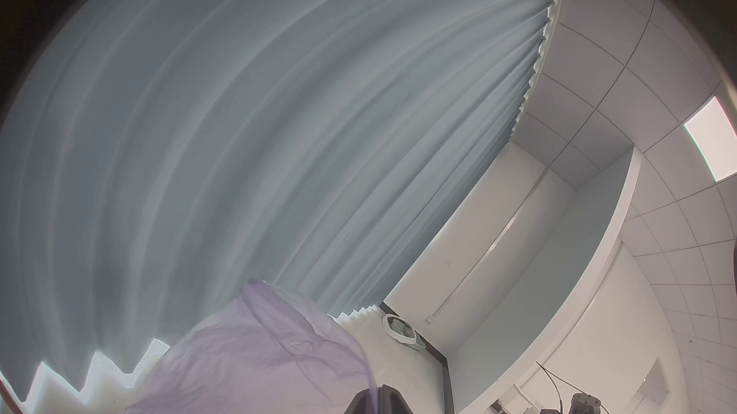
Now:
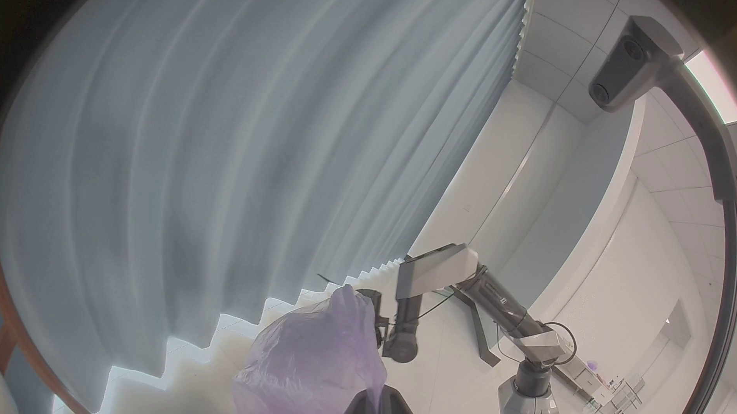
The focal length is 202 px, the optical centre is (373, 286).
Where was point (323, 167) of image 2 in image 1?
[290, 199]
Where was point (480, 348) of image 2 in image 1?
[446, 412]
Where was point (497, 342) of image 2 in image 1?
[466, 407]
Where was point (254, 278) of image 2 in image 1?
[191, 308]
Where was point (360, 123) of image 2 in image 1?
[339, 158]
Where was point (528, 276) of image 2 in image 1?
[504, 338]
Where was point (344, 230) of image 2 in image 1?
[309, 271]
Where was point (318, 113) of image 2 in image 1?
[283, 136]
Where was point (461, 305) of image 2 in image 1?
[432, 361]
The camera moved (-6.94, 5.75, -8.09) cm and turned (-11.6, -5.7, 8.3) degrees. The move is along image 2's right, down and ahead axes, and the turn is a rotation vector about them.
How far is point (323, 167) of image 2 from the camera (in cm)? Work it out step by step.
Same point in image 1: (290, 199)
Lens distortion: too large to triangulate
Depth by eye ~ 56.1 cm
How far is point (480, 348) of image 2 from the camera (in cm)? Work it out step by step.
Same point in image 1: (446, 412)
Lens distortion: too large to triangulate
Depth by eye ~ 144.7 cm
